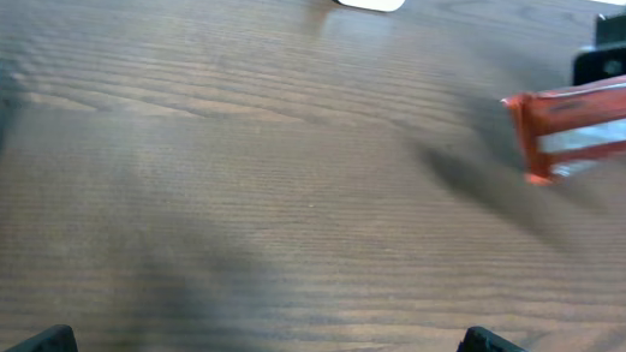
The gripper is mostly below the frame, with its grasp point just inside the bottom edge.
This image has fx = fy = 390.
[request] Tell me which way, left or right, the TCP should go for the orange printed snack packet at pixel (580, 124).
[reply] Right
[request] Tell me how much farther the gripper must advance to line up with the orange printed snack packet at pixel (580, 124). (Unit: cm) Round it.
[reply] Around 14cm
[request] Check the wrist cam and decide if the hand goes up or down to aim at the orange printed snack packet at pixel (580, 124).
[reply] Up
